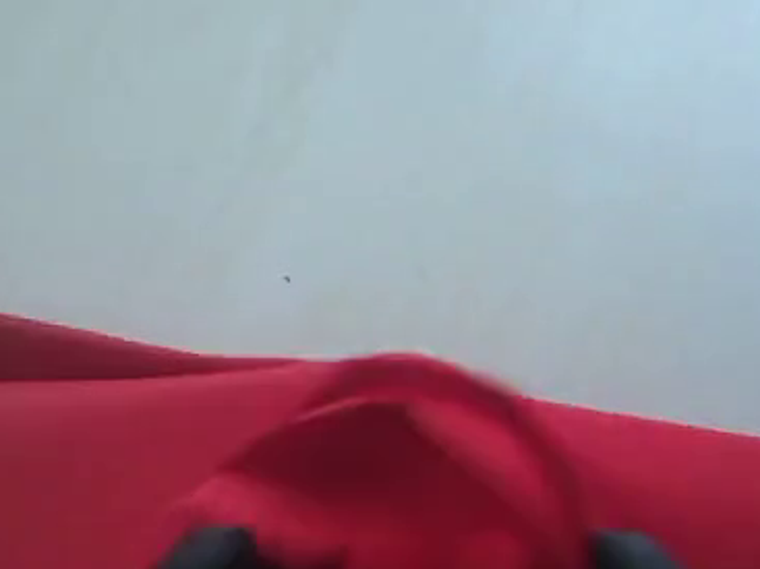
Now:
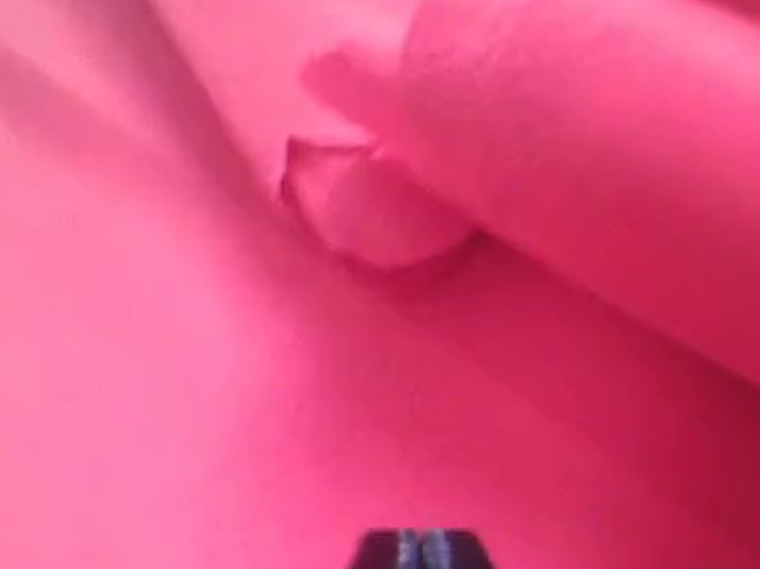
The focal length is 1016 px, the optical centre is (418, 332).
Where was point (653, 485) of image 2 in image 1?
out of view
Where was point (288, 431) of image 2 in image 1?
out of view
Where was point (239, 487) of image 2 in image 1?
out of view
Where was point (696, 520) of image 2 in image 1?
out of view
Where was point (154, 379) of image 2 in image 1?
out of view
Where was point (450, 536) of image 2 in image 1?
on the gripper
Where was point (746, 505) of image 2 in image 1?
out of view
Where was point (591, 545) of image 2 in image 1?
out of view
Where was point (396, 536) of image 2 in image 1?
on the gripper
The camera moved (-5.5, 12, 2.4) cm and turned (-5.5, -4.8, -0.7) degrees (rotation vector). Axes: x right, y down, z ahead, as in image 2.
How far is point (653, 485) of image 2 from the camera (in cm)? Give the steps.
Same point in image 1: out of view, so can't triangulate
Estimated depth: about 17.7 cm
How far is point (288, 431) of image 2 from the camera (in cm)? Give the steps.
Same point in image 1: out of view, so can't triangulate
Estimated depth: about 19.3 cm
